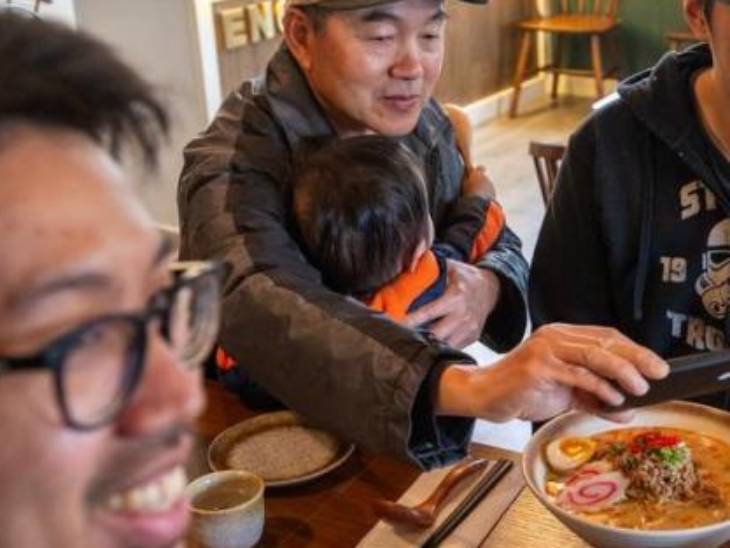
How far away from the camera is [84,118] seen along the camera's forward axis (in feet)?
2.39

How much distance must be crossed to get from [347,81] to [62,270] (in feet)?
3.83

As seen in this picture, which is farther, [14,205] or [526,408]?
[526,408]

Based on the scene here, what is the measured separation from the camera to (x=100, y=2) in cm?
459

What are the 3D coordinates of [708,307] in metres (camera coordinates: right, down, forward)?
(0.51, 0.05, 1.68)

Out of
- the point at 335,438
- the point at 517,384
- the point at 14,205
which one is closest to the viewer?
the point at 14,205

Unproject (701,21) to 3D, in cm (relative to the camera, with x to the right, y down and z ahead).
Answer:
(49, -37, 166)

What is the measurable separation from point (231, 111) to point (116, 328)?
1.14 meters

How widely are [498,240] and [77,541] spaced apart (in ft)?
4.50

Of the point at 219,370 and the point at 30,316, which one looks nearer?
the point at 30,316

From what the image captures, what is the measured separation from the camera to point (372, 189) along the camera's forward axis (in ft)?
5.32

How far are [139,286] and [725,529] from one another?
674 millimetres

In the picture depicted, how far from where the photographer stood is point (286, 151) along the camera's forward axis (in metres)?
1.73

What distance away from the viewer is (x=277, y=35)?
4.80 m

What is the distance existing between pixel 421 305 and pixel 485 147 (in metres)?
4.58

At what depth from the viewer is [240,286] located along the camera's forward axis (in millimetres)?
1512

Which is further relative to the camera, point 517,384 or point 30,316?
point 517,384

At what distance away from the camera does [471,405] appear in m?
1.32

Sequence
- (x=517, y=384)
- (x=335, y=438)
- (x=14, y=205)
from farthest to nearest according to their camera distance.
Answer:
(x=335, y=438), (x=517, y=384), (x=14, y=205)

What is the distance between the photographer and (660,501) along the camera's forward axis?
4.01ft

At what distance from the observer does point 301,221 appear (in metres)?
1.64

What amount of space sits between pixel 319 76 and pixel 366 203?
316 millimetres

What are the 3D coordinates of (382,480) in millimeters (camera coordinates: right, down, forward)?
(24, 258, 1459)
